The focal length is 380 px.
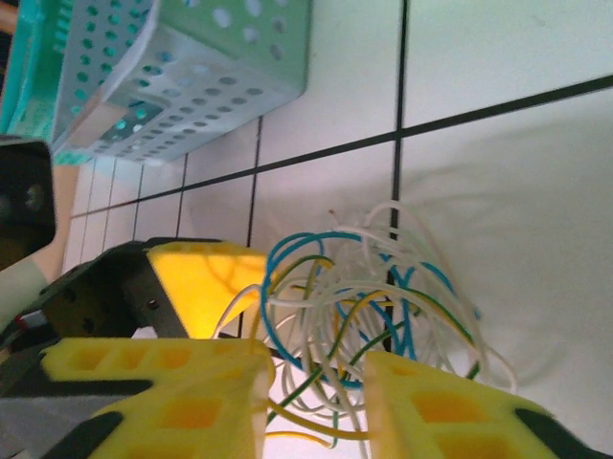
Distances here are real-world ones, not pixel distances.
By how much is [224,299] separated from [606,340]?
0.151 meters

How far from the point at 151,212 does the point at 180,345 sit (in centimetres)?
26.1

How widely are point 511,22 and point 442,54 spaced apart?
2.5 cm

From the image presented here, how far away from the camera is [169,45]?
15.0cm

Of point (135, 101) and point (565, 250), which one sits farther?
point (135, 101)

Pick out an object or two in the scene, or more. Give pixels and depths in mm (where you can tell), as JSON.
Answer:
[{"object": "cables", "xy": [354, 306]}, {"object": "blue-grey basket", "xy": [192, 86], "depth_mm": 187}]

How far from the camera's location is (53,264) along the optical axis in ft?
2.097

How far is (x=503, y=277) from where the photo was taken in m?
0.117

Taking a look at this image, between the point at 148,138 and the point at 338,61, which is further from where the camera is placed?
the point at 148,138

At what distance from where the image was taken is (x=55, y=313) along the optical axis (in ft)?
0.458

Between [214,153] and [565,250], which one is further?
[214,153]

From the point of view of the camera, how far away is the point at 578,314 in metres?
0.102

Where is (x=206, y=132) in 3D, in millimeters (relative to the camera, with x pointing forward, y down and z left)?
(250, -67, 66)

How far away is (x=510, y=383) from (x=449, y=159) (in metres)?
0.076

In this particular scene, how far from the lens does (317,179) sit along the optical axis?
7.29 inches

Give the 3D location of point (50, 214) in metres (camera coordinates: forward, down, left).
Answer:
(0.154, -0.008, 0.106)

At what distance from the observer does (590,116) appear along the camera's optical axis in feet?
0.347

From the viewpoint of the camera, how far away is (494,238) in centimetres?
12.0
